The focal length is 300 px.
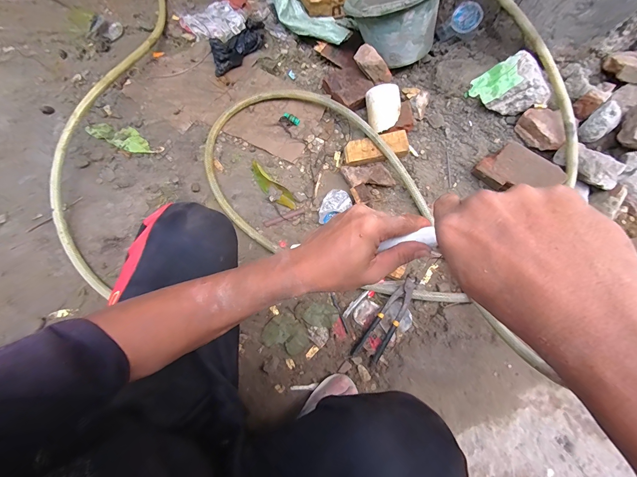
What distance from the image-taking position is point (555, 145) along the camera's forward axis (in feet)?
2.305

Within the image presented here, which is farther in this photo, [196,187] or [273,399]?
[196,187]

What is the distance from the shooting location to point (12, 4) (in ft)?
2.982

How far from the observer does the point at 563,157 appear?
0.701m

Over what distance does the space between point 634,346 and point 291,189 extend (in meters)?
0.681

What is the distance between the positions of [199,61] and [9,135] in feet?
1.699

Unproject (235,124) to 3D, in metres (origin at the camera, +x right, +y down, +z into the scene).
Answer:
(-0.221, -0.305, 0.813)

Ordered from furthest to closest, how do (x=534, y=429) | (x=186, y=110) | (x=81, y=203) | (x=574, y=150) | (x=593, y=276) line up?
(x=186, y=110) > (x=81, y=203) > (x=574, y=150) > (x=534, y=429) > (x=593, y=276)

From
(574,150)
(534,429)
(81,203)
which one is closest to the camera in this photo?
(534,429)

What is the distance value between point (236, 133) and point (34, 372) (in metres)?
0.688

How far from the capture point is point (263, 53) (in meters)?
0.893

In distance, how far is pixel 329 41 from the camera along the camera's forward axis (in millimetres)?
850

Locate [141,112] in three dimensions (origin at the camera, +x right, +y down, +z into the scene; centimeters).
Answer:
(-47.3, -33.7, 81.4)

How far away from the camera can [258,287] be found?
303 millimetres

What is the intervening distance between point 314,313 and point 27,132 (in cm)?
86.5

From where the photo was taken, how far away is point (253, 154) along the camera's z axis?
2.612 ft

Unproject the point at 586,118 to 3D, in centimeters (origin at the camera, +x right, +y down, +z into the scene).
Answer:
(63.5, -28.4, 70.9)

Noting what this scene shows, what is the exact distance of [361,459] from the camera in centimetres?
22.6

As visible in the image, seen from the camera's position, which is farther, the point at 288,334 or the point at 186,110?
the point at 186,110

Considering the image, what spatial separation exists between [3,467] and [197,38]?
3.400ft

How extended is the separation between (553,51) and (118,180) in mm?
1089

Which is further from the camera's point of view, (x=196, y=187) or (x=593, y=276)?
(x=196, y=187)

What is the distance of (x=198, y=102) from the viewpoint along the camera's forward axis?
0.826 metres
